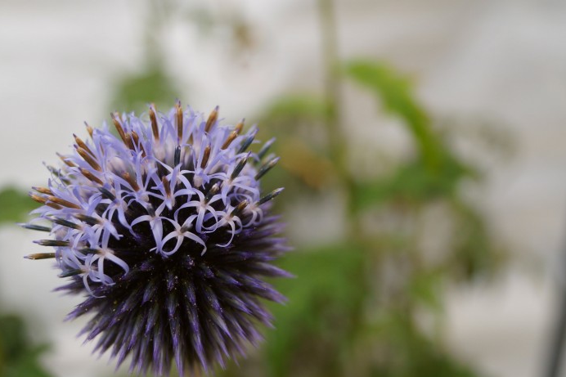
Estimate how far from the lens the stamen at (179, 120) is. 0.150 m.
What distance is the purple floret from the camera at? 0.140 m.
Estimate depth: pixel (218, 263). 0.152 m.
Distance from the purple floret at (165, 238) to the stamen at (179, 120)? 0.022 m.
